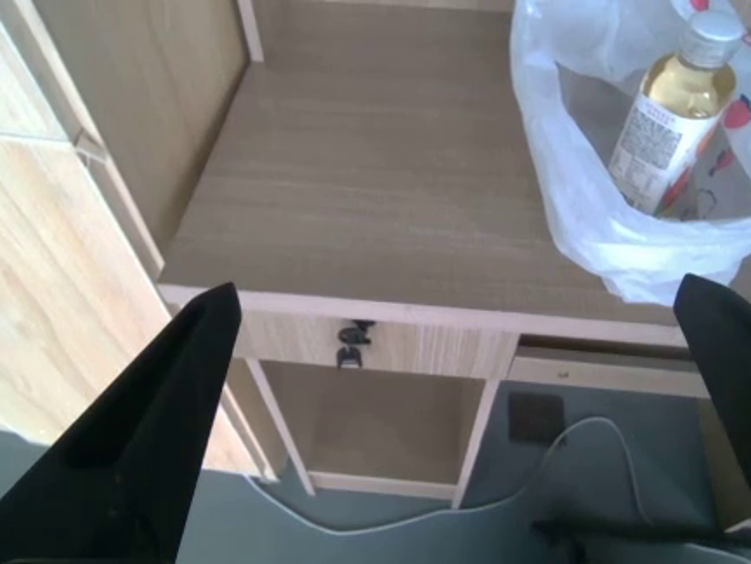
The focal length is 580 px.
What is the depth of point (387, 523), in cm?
103.2
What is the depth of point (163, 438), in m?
0.094
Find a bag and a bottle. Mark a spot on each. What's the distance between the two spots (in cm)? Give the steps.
Bag: at (588, 44), depth: about 55.4 cm
Bottle: at (689, 80), depth: about 40.6 cm
Offset in the image plane: about 10.1 cm
Depth offset = 55.4 - 40.6 = 14.8 cm
Straight-line distance = sqrt(offset in the image plane^2 + depth offset^2) = sqrt(10.1^2 + 14.8^2) = 17.9 cm
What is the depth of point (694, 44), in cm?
39.0
